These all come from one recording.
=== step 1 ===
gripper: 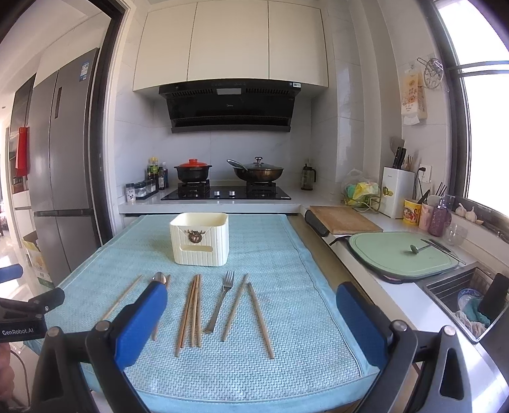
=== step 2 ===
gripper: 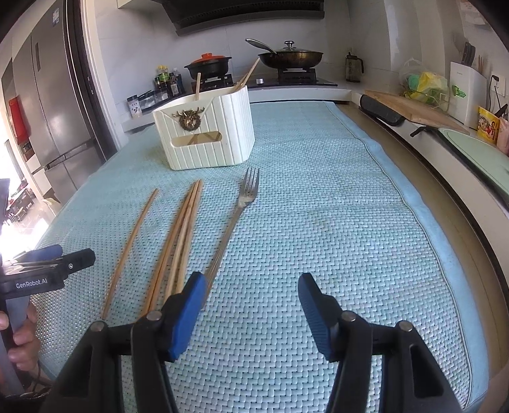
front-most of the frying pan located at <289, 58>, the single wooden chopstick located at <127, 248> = single wooden chopstick
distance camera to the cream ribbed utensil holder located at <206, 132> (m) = 0.32
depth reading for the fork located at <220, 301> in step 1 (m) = 0.41
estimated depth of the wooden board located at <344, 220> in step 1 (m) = 0.75
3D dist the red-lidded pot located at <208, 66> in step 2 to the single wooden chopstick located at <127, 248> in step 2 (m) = 0.96
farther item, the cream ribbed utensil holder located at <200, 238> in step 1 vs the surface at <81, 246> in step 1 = surface at <81, 246> in step 1
